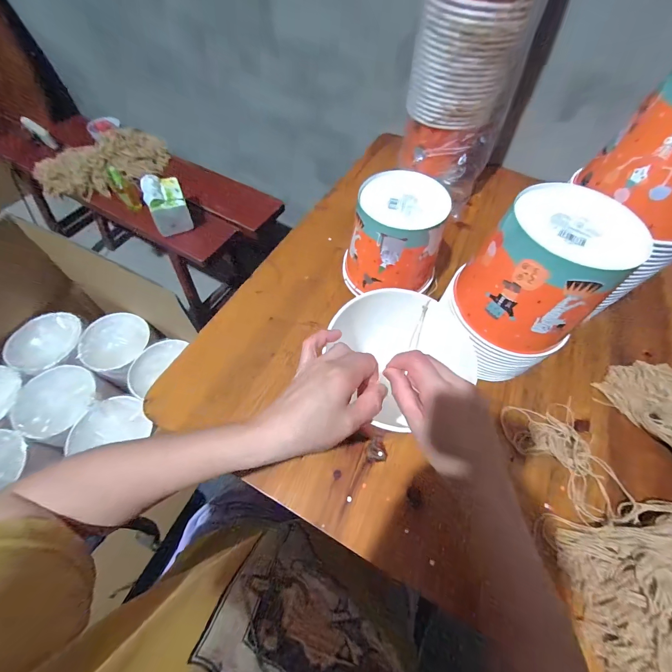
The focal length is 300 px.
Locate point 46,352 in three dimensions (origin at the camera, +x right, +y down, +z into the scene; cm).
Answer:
(-79.0, 4.6, 81.5)

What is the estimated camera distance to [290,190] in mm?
1023

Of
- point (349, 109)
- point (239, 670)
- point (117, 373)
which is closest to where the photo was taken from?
point (239, 670)

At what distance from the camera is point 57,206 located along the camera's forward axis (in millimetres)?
1172

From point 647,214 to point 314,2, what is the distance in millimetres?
898

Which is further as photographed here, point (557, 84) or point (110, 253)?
point (110, 253)

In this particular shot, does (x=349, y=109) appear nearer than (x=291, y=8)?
No

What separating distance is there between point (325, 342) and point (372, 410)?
0.088 metres

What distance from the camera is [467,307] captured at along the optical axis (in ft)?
1.283

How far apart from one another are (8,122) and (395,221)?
1.435m

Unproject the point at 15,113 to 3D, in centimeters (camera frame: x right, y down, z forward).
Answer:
(-110.6, -76.7, 102.9)

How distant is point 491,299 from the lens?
350mm

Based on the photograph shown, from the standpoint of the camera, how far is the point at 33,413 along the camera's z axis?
2.237ft

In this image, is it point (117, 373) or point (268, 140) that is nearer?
point (117, 373)

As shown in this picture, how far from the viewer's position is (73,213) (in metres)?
1.236

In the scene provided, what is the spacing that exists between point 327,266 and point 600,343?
488 millimetres

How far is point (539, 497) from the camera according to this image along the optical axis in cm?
38.2

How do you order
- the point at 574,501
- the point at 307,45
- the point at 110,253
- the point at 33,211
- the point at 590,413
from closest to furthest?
the point at 574,501 → the point at 590,413 → the point at 307,45 → the point at 33,211 → the point at 110,253

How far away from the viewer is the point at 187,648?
18.4cm

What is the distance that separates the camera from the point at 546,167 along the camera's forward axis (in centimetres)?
68.2

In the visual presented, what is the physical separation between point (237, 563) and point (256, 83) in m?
1.117

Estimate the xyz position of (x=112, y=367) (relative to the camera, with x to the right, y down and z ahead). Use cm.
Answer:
(-54.6, 7.7, 72.9)

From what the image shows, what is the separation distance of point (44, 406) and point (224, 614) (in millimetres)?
749
